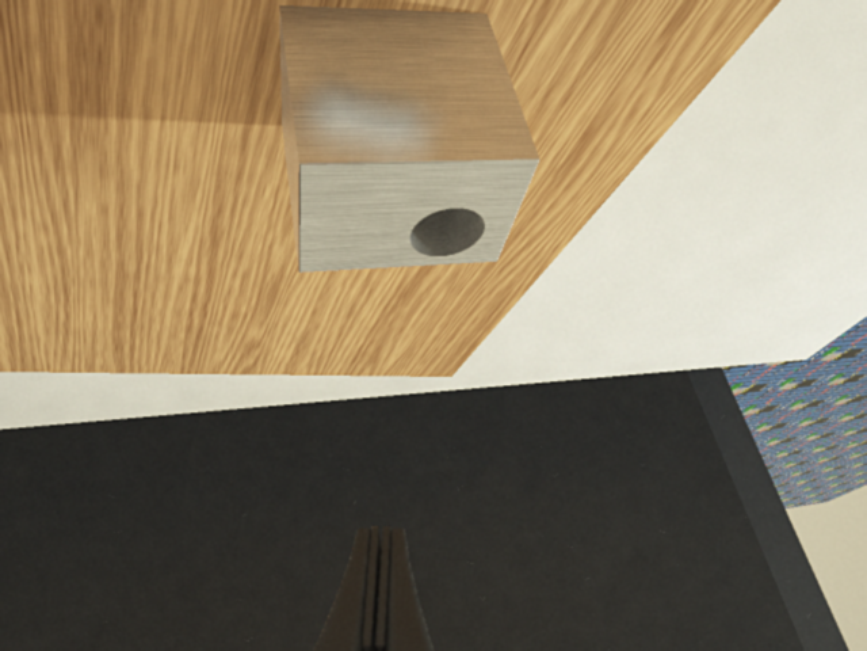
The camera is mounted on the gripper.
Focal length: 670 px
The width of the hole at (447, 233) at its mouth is 2.9 cm.
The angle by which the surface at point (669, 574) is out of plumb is 0 deg.
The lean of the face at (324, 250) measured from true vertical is 90 deg.
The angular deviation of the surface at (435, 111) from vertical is 0 deg.
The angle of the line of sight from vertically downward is 61 deg.
